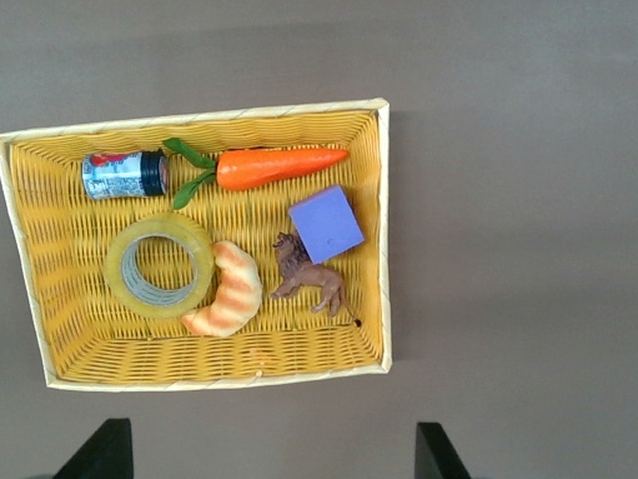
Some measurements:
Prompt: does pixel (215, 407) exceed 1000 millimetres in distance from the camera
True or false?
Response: False

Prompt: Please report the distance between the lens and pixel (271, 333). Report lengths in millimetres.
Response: 580

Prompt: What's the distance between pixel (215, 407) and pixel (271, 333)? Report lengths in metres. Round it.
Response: 0.13

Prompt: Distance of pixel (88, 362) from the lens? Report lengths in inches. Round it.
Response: 22

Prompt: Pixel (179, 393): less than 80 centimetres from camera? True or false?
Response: True

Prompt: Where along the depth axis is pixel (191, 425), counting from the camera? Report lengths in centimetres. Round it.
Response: 61

